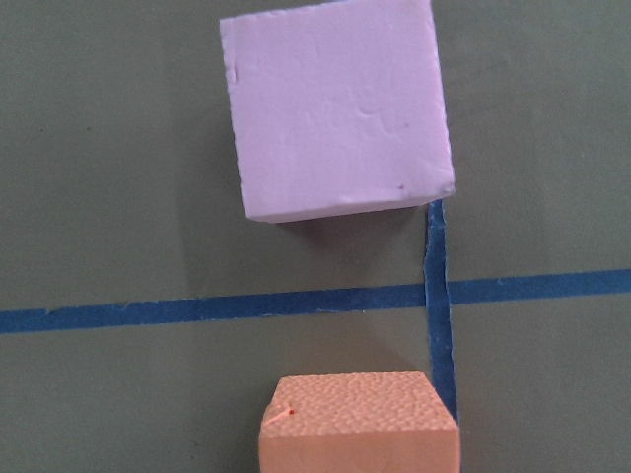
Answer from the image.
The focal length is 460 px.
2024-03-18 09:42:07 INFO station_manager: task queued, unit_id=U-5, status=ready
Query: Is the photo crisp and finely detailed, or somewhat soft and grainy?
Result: Somewhat soft and grainy
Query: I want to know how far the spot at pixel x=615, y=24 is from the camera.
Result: roughly 18.8 cm
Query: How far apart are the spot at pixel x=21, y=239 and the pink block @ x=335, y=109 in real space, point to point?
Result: roughly 15.2 cm
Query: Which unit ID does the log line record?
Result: The log line records the unit ID U-5.
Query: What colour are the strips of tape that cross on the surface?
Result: Blue
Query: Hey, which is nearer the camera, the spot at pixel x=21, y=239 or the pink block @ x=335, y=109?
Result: the pink block @ x=335, y=109
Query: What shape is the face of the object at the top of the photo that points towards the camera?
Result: Roughly square
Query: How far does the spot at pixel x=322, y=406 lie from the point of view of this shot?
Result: roughly 15.1 cm
